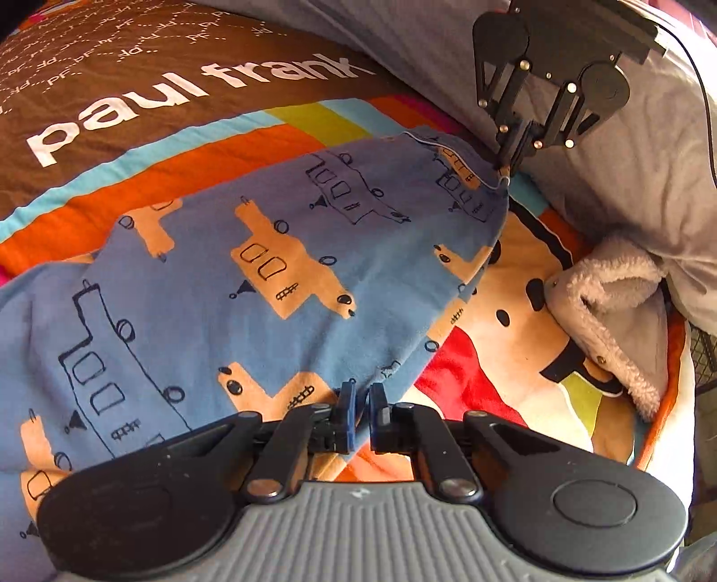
**If I'm looking through this camera, how far away is the grey fleece garment at (614, 308)?**
264 mm

**If I'm looking through this camera, how far away is the bedspread at (193, 156)?**
200 mm

**If I'm looking through this camera, how far away is the spot at (226, 154)?**
211 mm

**If I'm looking through this camera, how far away is the spot at (235, 394)?**
143 mm

**If I'm looking through this camera, how far away is the spot at (581, 258)?**
338 mm

**If I'm looking through this camera, how far away is the spot at (572, 130)?**
191 mm

**is the spot at (144, 322) behind the spot at (166, 211) depth-wise
(Y/N)**
N

